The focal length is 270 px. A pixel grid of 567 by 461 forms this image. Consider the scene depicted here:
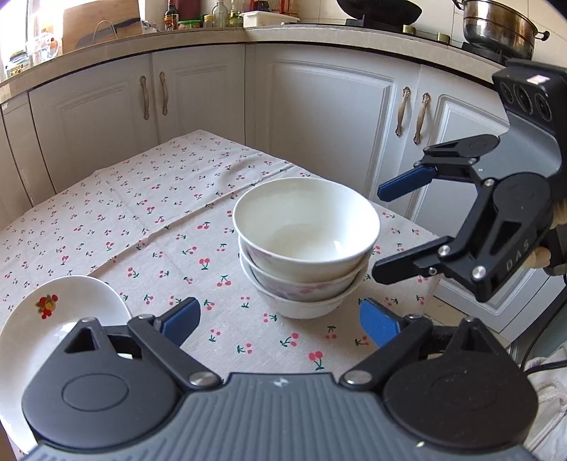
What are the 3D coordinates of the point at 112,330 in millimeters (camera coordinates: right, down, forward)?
(-65, 36, 83)

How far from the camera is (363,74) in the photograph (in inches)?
23.38

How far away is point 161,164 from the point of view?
0.455 m

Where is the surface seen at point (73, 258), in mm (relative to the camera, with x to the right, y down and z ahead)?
(-273, 26, 268)

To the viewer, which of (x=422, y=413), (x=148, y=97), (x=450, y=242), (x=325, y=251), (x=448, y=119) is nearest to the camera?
(x=422, y=413)

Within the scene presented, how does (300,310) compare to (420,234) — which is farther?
(420,234)

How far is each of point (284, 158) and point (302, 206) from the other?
2.525ft

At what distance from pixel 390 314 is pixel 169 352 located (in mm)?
97

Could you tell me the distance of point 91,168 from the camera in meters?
0.605

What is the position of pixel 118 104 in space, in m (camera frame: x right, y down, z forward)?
(-0.461, -0.382, 0.573)

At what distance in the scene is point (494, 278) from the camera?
90mm

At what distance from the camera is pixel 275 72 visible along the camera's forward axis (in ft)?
2.533

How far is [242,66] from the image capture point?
2.694ft

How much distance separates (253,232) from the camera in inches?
8.42

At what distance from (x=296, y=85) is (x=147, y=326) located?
2.806 ft

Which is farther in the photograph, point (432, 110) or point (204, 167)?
point (432, 110)

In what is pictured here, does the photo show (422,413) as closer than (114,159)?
Yes

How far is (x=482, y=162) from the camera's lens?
14.4 cm

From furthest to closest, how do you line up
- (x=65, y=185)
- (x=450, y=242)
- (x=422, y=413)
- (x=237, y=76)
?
1. (x=237, y=76)
2. (x=65, y=185)
3. (x=450, y=242)
4. (x=422, y=413)

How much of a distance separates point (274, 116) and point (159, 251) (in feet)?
2.492

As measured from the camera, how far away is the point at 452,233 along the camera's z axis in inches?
24.91

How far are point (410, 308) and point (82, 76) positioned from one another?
2.746 ft

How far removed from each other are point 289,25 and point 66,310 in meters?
0.837
